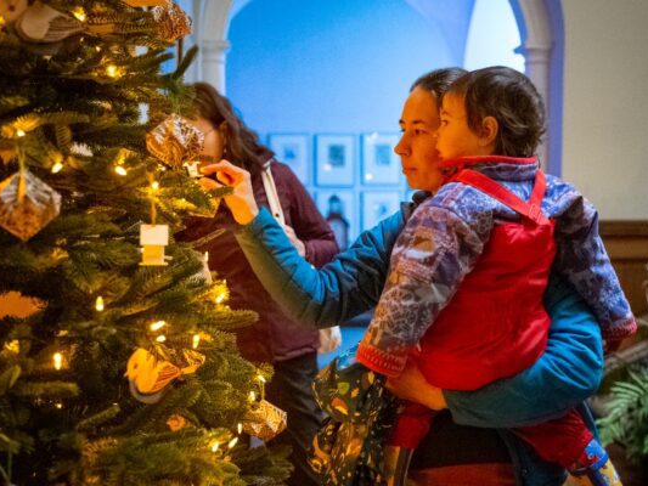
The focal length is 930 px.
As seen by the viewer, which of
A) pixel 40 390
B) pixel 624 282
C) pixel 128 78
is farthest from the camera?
pixel 624 282

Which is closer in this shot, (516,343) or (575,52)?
(516,343)

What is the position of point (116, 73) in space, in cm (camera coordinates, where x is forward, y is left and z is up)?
(168, 37, 31)

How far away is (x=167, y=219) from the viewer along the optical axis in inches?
71.9

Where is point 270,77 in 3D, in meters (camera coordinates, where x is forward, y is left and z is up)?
(10.64, 0.61, 1.89)

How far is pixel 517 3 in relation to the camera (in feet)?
20.8

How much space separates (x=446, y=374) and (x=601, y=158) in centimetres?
480

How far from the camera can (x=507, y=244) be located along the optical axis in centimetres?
164

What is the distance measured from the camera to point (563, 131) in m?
6.10

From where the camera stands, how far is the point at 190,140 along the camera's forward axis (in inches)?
69.6

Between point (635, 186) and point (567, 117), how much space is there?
65cm

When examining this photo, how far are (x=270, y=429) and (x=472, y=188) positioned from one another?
2.51 ft

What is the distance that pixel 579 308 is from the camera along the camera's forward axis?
70.1 inches

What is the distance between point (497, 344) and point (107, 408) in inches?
27.0

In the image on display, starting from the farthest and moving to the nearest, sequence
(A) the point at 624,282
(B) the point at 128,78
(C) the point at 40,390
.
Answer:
(A) the point at 624,282, (B) the point at 128,78, (C) the point at 40,390

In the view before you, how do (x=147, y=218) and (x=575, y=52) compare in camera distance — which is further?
(x=575, y=52)

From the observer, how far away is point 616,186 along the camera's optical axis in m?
6.13

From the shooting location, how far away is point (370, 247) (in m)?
2.02

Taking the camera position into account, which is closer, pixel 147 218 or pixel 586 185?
pixel 147 218

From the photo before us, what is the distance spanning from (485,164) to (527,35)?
4885 millimetres

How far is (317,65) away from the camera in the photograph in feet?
35.1

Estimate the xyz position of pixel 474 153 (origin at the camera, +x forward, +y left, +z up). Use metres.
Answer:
(1.77, -0.29, 0.17)

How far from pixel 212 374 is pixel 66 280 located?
0.41m
